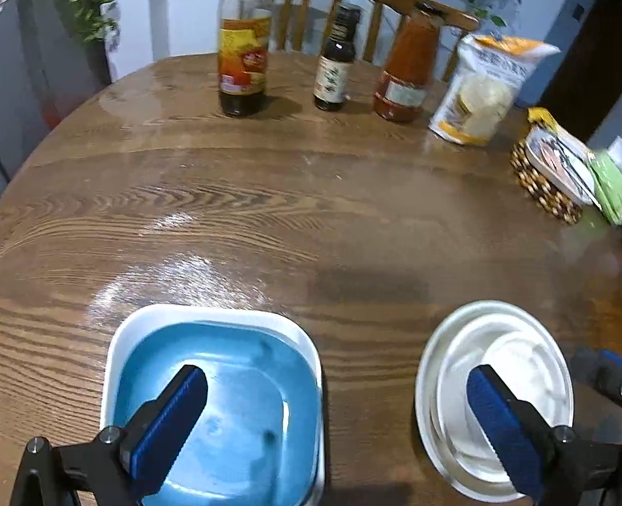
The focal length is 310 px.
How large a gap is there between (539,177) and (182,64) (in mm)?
642

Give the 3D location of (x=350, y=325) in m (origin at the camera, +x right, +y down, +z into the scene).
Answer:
(0.030, 0.056, 0.238)

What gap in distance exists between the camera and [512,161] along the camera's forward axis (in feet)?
1.35

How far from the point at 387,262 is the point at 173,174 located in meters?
0.24

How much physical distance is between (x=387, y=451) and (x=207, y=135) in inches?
14.77

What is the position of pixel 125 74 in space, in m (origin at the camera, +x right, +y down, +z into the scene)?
(-0.843, -0.807, 1.046)

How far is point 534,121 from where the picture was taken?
50.5 cm

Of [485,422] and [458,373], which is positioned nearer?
[485,422]

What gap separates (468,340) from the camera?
0.17m

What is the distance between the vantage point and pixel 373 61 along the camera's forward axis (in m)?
1.13

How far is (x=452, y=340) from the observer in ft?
0.57

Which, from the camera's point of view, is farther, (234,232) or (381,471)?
(234,232)

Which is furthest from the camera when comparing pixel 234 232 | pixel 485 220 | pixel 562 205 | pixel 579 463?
pixel 562 205

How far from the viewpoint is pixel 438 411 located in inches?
5.90

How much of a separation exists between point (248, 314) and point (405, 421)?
0.14m

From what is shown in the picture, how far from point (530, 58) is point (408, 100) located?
208mm

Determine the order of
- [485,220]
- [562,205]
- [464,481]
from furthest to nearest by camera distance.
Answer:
[562,205], [485,220], [464,481]

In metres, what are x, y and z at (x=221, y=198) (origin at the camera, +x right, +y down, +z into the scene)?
(-0.088, -0.054, 0.295)

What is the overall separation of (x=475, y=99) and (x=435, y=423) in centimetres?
39.8

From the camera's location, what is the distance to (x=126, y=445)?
0.07m

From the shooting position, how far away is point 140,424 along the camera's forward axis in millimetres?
74

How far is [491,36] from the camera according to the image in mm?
296

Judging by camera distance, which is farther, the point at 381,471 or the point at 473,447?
the point at 381,471
